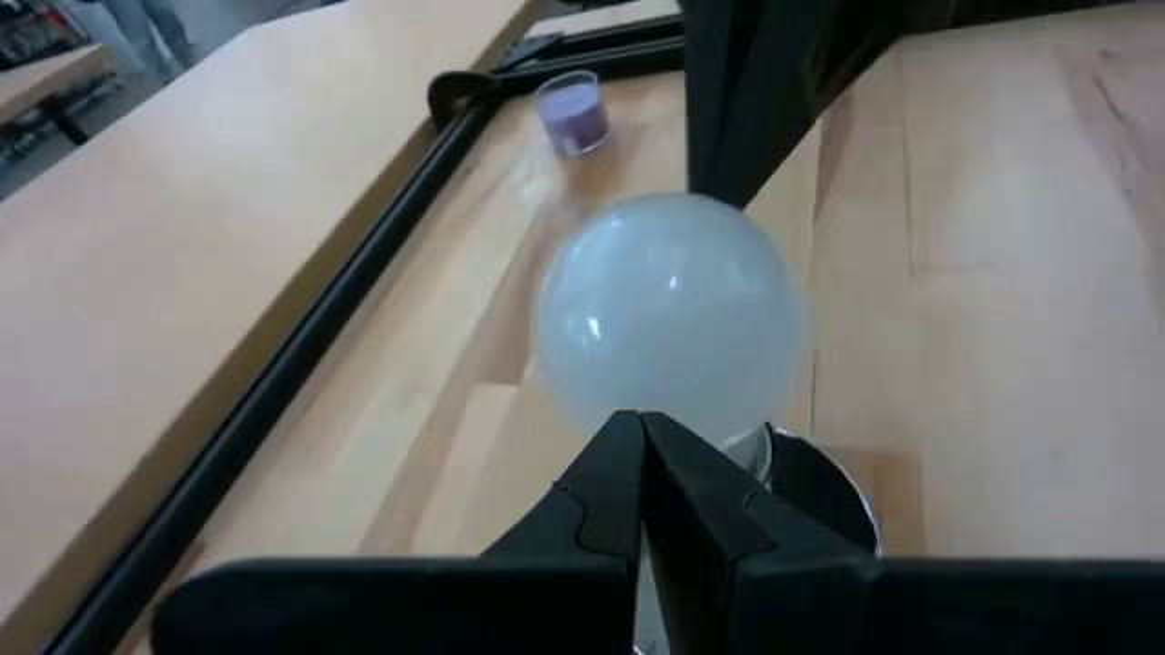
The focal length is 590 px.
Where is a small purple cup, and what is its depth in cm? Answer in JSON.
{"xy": [568, 113], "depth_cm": 43.2}
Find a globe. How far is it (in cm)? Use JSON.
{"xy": [672, 310], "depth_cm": 12.1}
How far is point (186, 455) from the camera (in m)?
0.354
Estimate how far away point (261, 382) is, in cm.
34.8
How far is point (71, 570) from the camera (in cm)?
31.1
